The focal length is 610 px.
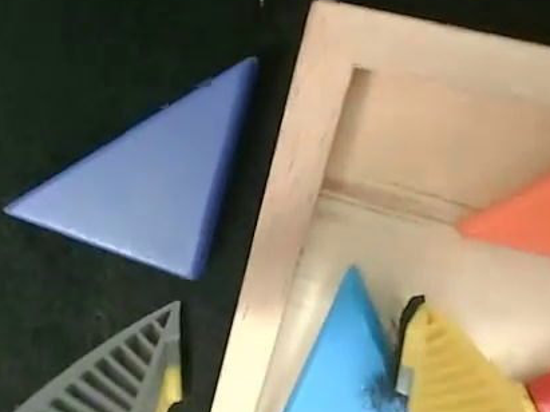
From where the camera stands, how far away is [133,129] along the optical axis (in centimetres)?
12.3

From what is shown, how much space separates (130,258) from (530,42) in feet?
0.296

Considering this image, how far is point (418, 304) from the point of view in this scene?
4.89 inches

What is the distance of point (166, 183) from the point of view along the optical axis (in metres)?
0.123

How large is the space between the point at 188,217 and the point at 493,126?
0.197ft

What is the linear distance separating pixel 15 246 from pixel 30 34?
1.93 inches

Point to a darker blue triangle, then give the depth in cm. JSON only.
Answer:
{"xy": [147, 178], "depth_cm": 12.4}

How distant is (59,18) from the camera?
12.6 cm

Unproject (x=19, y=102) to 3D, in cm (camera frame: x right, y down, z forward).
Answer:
(-5.7, -2.3, 13.2)

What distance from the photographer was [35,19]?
12.7 cm

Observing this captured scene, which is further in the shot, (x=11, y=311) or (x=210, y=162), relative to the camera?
(x=11, y=311)

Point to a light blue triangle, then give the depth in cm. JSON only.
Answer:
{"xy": [340, 363], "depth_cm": 12.9}

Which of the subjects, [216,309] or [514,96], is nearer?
[514,96]

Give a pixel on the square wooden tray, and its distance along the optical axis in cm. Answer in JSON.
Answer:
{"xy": [272, 238], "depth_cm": 12.4}

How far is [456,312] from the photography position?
125 millimetres

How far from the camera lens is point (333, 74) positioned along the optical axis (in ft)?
0.375

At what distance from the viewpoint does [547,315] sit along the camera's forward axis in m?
0.122

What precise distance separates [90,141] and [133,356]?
0.166 ft

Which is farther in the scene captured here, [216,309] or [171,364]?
[216,309]

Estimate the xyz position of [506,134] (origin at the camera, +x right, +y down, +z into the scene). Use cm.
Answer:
(4.2, -1.3, 11.6)
